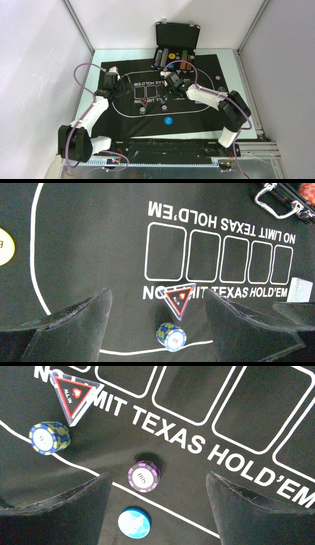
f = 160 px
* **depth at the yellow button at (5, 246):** 7.4 inches
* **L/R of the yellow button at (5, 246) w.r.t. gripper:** Left
